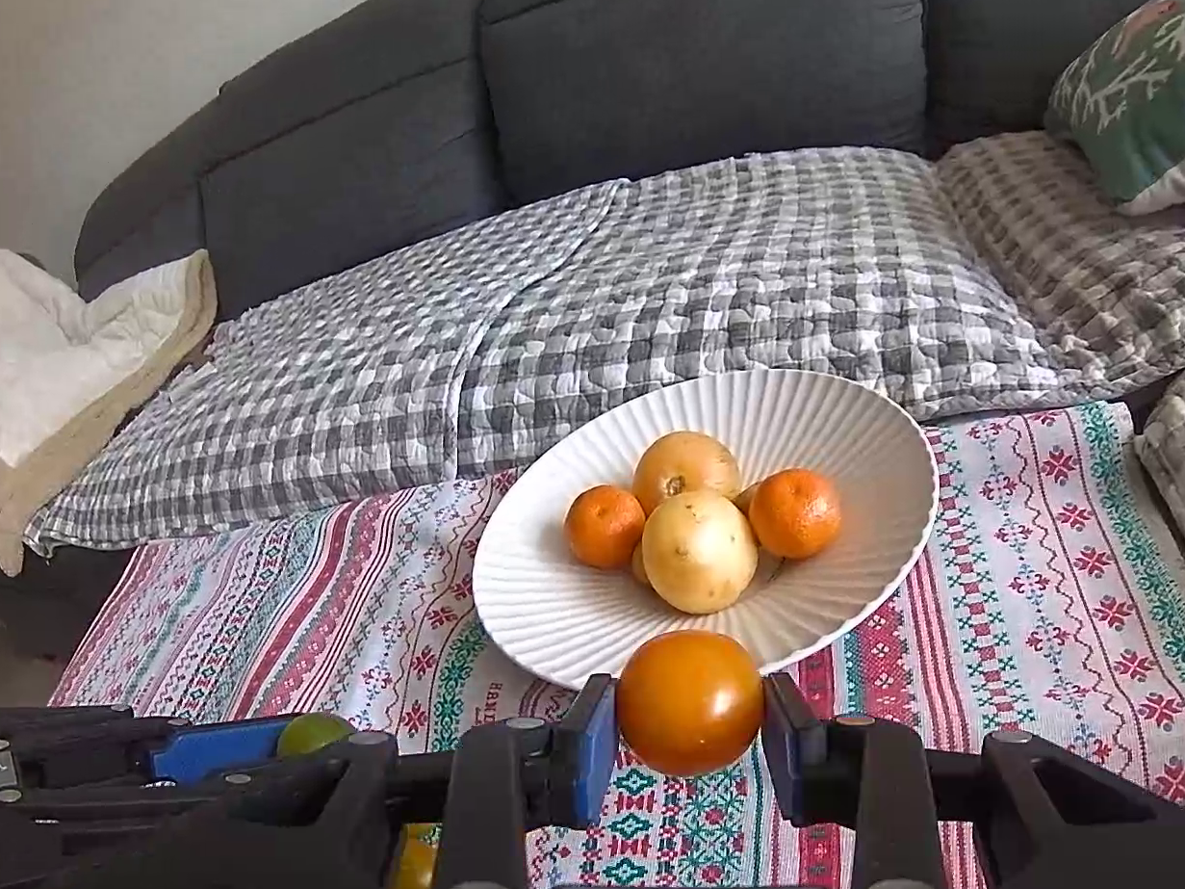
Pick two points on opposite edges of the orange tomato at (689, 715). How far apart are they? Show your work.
True size ≈ 2.8 cm
Edges: (689, 630), (689, 776)
Apparent size = 776 - 630 = 146 px
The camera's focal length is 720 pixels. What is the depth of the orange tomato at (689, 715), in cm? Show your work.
Depth = focal length × true size / apparent size = 720 × 2.8 / 146 = 13.8 cm
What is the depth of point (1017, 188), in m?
0.53
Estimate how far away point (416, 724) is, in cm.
30.6
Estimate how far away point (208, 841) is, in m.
0.06
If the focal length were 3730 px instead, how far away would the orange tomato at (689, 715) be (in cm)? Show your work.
Depth = focal length × true size / apparent size = 3730 × 2.8 / 146 = 71.5 cm
